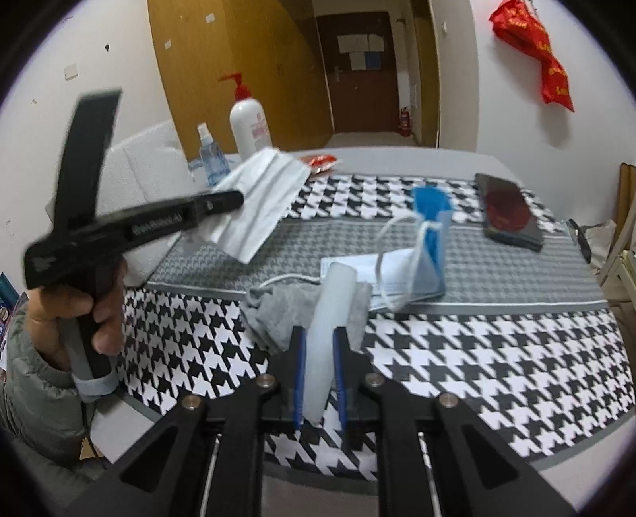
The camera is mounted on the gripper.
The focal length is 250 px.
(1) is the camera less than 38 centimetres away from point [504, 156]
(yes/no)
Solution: no
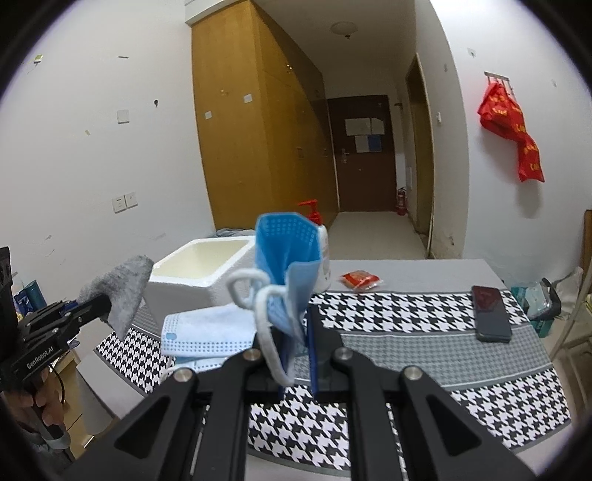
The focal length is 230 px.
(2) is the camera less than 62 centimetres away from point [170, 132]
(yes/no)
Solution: no
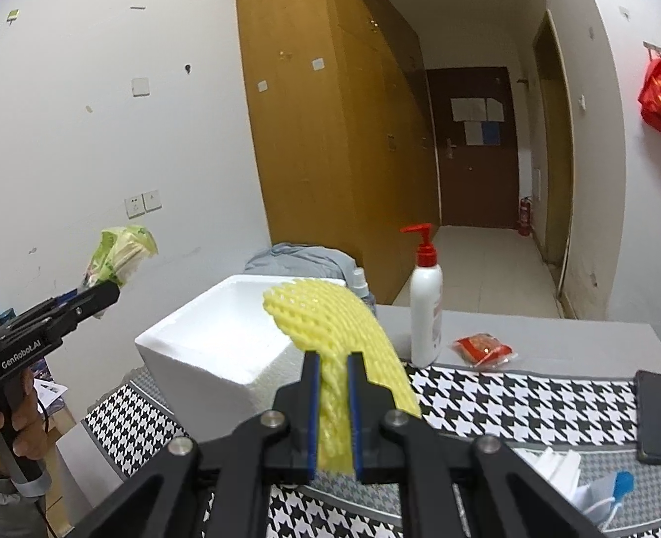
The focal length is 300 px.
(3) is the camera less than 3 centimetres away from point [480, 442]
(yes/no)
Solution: no
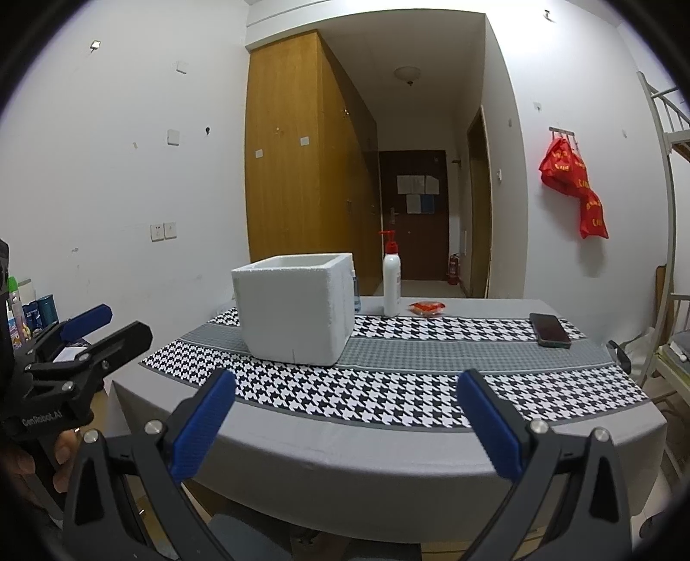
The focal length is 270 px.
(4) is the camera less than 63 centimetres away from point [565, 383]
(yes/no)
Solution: yes
